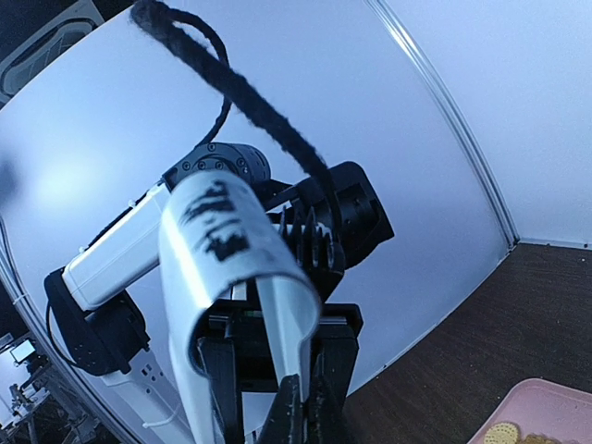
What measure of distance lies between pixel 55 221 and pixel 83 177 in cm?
11.0

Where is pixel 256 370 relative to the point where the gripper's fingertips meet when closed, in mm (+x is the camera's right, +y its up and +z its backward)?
(-27, -32, -72)

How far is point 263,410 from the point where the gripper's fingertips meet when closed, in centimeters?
60.6

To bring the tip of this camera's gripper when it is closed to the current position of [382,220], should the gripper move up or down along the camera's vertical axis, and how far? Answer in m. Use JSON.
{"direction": "up", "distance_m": 0.054}

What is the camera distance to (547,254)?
0.516 metres

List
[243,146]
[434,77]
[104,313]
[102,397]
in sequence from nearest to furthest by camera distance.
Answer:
1. [243,146]
2. [104,313]
3. [102,397]
4. [434,77]

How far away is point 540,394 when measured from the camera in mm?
285

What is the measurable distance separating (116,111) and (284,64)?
1.137 feet

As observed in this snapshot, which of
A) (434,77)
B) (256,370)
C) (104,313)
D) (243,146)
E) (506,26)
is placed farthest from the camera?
(434,77)

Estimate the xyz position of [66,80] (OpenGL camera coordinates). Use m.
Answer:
(-0.493, 0.291, -0.487)

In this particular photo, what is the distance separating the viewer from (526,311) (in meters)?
0.439

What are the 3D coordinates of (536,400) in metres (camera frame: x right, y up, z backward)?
(0.310, -0.238, -0.284)

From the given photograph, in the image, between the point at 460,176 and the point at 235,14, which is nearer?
the point at 235,14

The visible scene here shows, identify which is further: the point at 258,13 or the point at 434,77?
the point at 434,77

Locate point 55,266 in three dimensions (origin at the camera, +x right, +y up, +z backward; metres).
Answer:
(-0.492, -0.095, -0.493)

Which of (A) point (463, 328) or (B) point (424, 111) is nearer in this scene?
(A) point (463, 328)

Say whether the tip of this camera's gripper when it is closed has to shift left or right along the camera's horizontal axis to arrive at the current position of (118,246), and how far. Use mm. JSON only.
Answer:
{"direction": "left", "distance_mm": 164}

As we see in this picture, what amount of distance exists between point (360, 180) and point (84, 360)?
1.143ft

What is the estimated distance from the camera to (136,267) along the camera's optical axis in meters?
0.253

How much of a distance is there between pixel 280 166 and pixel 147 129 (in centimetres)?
26.6

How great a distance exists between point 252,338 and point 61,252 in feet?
1.863

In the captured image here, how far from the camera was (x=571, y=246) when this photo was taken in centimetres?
48.4

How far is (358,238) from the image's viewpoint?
0.726 feet

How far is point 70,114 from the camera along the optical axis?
0.493 meters

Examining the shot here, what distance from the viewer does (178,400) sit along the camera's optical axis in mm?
326

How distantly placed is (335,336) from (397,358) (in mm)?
491

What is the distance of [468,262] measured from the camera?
65.4 cm
